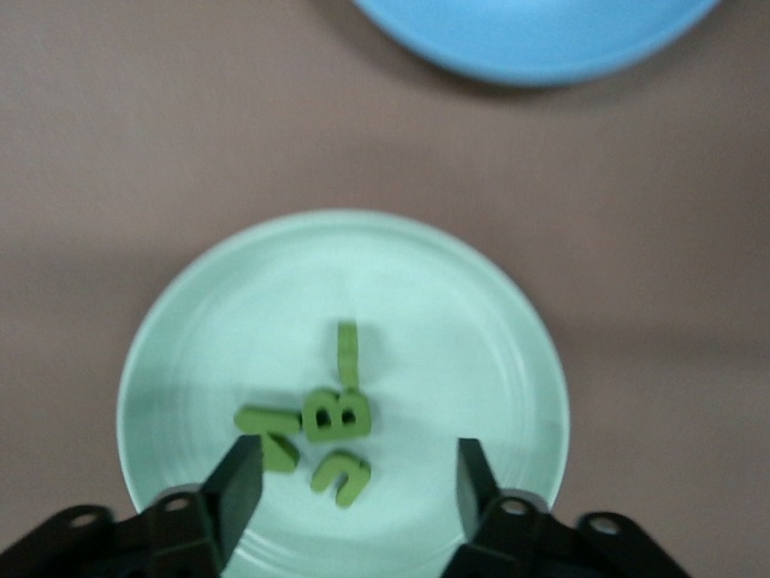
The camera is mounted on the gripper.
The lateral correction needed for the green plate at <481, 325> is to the right.
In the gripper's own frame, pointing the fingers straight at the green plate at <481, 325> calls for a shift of 5 centimeters to the right and 4 centimeters up.
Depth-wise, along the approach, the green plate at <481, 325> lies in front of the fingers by 4 centimeters.
